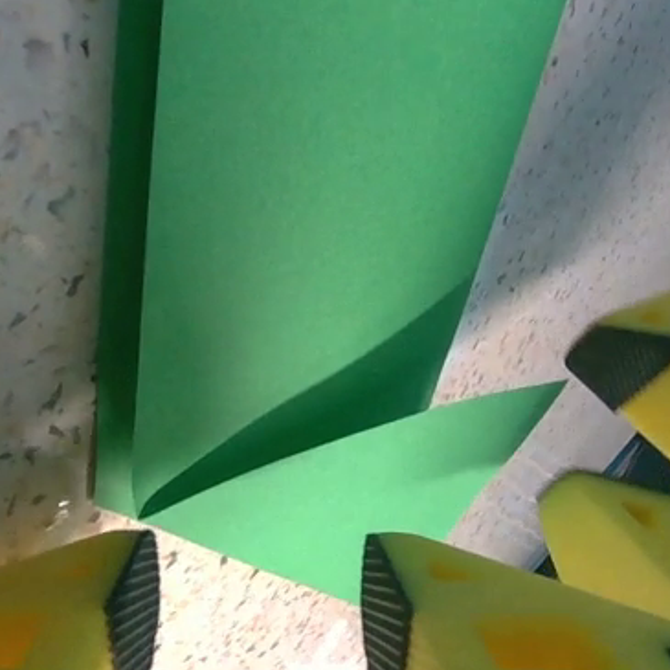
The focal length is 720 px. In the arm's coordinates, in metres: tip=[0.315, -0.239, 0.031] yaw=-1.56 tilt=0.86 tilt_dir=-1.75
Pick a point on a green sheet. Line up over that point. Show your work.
Green sheet: at (353, 19)
Spot straight below the gripper: (162, 490)
Gap right in the picture ≈ 0.039 m
Gap up in the picture ≈ 0.059 m
Picture right, in the arm's axes = (cos(yaw), sin(yaw)) = (cos(-1.56), sin(-1.56)) = (0.011, -1.000)
Picture up, in the arm's axes = (-sin(yaw), cos(yaw)) = (1.000, 0.011)
Move = gap right × picture right + gap up × picture up = 0.039 × (0.011, -1.000) + 0.059 × (1.000, 0.011) = (0.059, -0.038) m
Goal = tip + move = (0.315, -0.239) + (0.059, -0.038) = (0.374, -0.277) m
Distance to move = √(0.059² + (-0.038)²) = 0.070 m
Lined up to begin with (within 0.02 m)? 0.070 ≥ 0.02, so no
